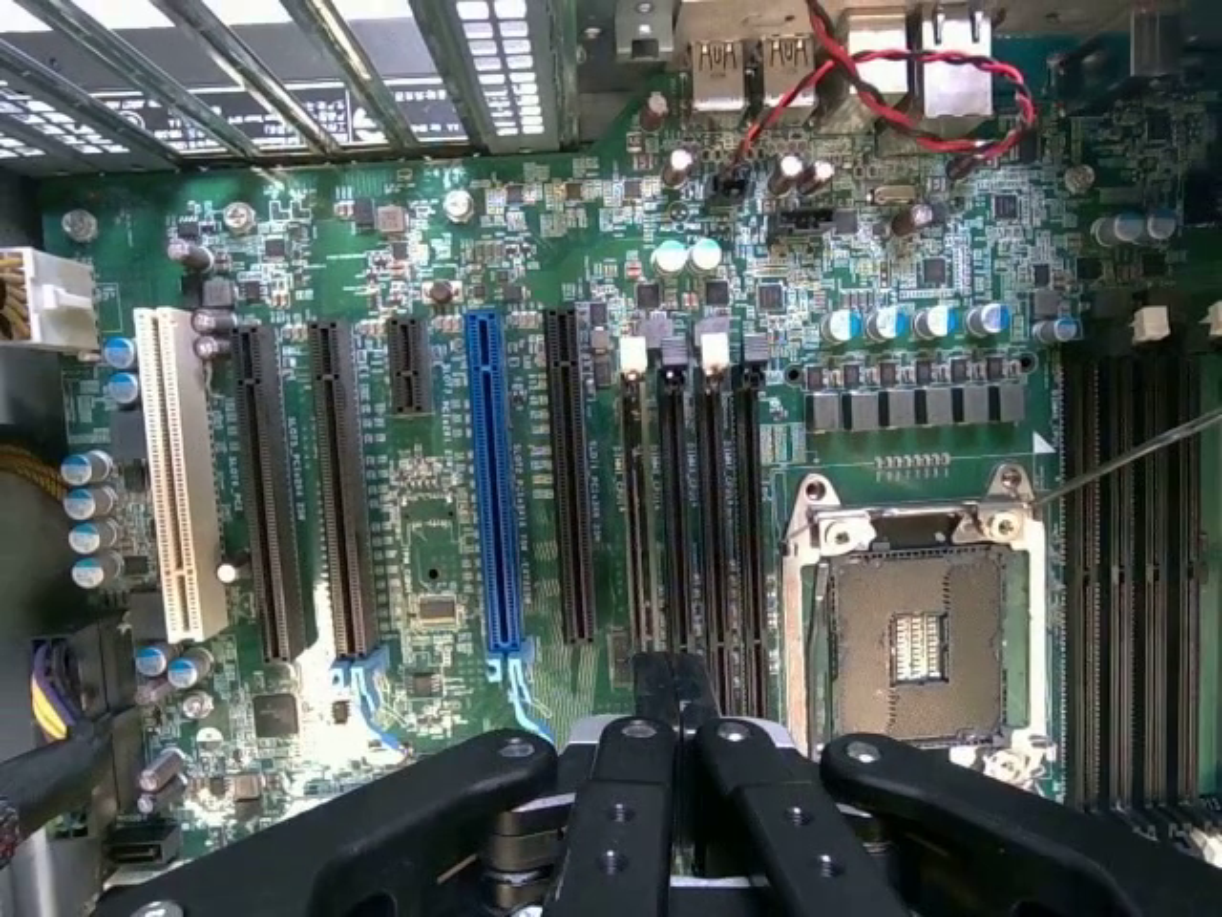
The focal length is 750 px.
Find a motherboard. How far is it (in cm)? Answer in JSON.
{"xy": [464, 430], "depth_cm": 20.7}
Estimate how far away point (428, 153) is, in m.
0.201
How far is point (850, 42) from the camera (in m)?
0.176
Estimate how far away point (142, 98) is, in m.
0.198
